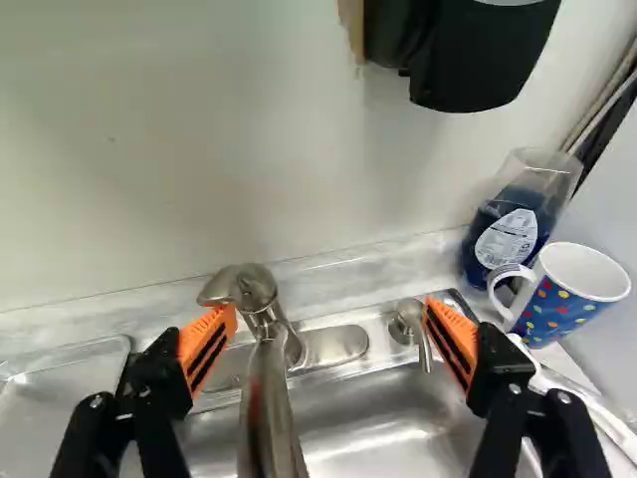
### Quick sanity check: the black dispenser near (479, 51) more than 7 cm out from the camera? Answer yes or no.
yes

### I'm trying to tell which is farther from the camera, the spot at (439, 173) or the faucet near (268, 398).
The spot at (439, 173) sits farther back.

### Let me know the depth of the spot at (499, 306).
Approximately 34.0 cm.

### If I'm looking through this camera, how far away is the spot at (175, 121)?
Roughly 22.4 cm.

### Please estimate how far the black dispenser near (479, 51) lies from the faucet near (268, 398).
~25.5 cm

